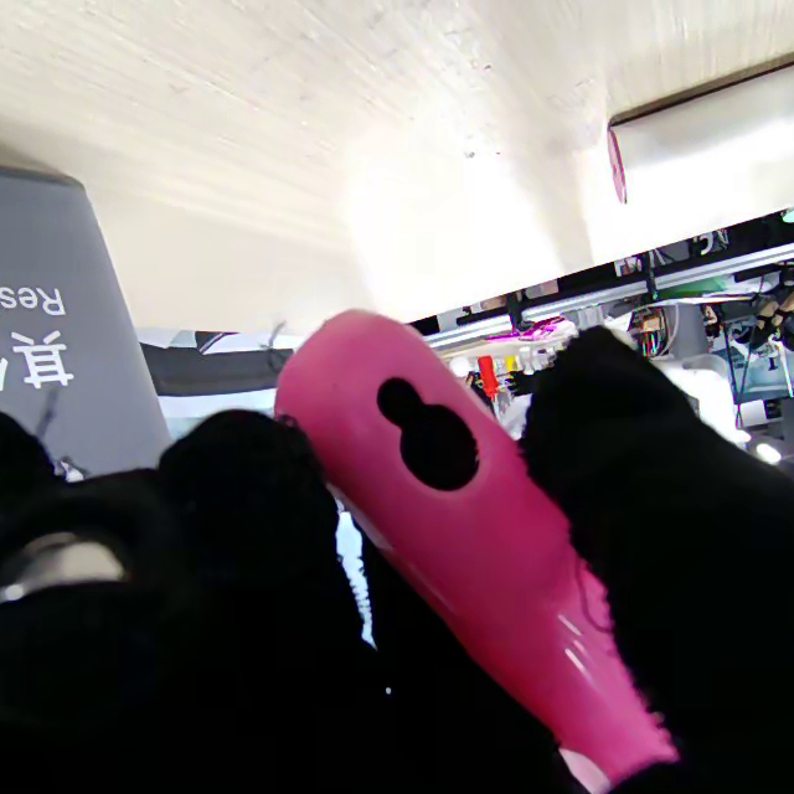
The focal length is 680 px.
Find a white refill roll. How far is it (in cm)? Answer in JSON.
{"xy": [757, 122], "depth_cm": 36.3}
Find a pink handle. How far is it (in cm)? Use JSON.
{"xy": [475, 544], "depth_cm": 10.1}
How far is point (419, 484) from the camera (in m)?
0.10
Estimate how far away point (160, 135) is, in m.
0.27
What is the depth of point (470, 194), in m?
0.45
